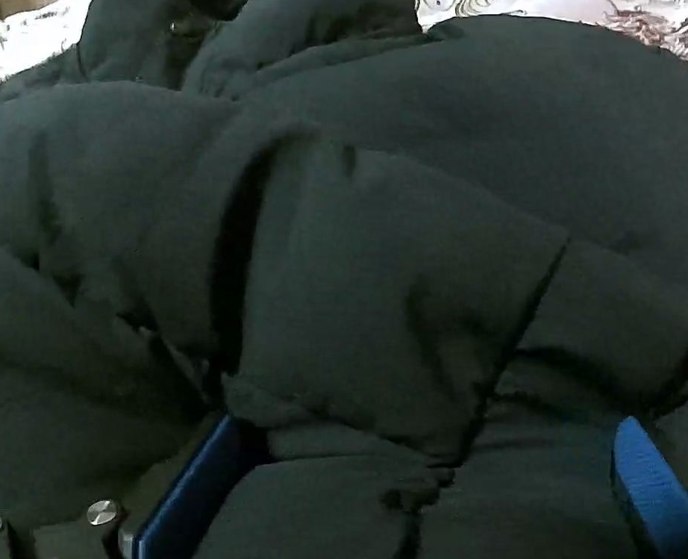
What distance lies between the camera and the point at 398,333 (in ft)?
0.309

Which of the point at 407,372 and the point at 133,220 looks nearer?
the point at 407,372

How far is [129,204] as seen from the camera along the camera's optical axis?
114 mm

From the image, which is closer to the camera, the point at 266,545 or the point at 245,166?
the point at 266,545

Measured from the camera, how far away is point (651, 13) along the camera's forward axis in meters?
0.325

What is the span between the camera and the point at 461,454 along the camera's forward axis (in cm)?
9.0

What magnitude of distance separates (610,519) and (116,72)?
29.1 cm

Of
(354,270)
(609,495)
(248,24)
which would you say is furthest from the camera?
(248,24)

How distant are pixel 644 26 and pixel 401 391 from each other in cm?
40.9

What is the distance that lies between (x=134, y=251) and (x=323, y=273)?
5.3 cm

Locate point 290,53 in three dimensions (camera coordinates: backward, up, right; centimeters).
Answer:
(-19.0, 10.1, -2.7)

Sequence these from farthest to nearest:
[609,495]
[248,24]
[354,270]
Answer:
[248,24], [354,270], [609,495]

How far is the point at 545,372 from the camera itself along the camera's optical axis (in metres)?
0.089

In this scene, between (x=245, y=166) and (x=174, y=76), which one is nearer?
(x=245, y=166)

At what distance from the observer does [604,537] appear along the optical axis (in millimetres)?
64

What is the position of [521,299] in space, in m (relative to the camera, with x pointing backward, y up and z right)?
(-0.089, -0.004, 0.036)

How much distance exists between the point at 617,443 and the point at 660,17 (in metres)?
0.443

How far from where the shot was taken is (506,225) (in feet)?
0.305

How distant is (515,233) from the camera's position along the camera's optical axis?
9.2 cm

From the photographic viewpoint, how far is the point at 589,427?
0.285 feet

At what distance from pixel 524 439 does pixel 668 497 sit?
3.4cm

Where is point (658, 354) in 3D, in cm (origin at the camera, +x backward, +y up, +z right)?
(-7.9, -1.6, 6.4)

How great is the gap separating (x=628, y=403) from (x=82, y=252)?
0.476 ft
